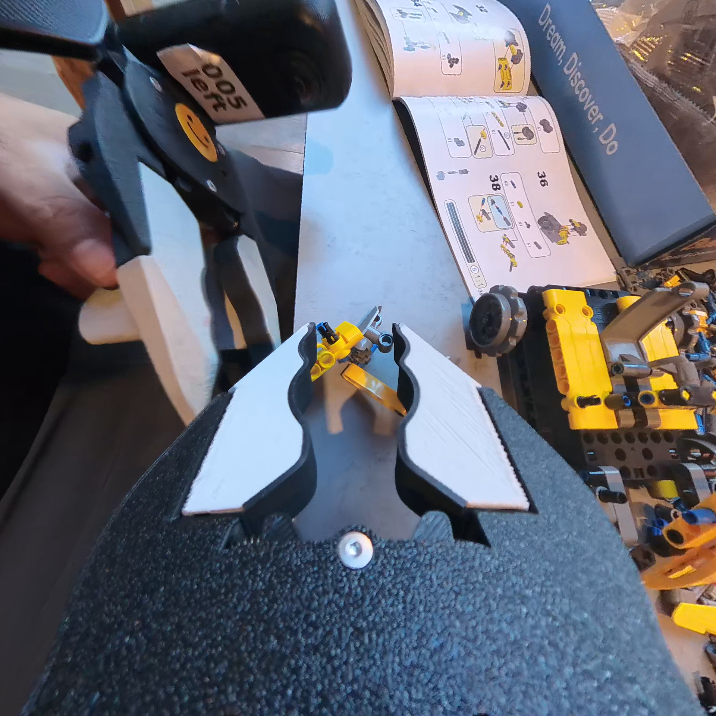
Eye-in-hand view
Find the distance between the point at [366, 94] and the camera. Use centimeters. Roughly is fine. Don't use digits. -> twenty-three centimetres
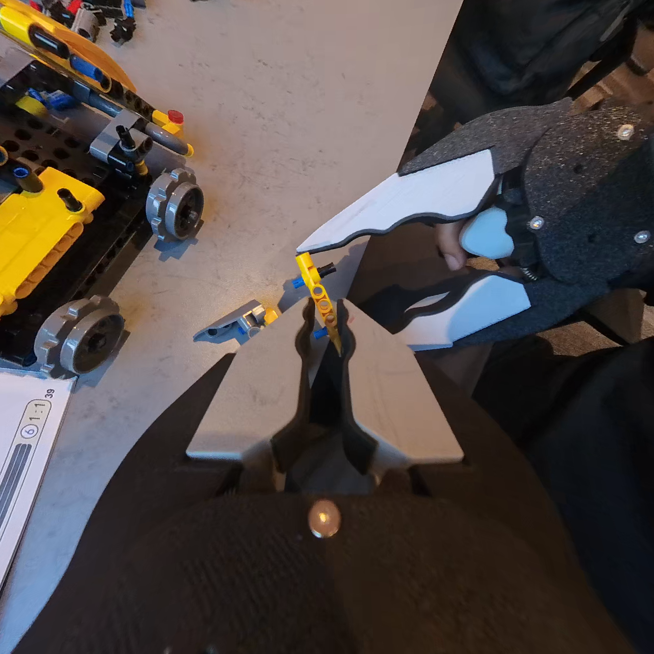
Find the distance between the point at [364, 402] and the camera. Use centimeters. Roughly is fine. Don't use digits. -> eight centimetres
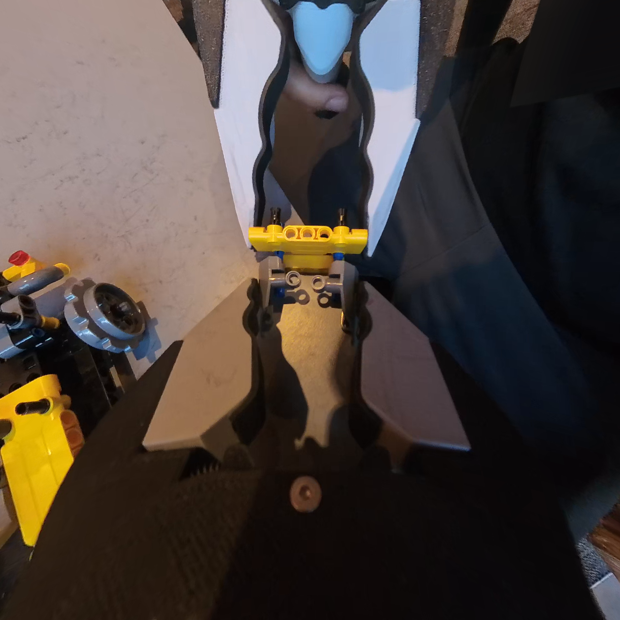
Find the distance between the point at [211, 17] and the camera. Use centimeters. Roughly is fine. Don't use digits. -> eleven centimetres
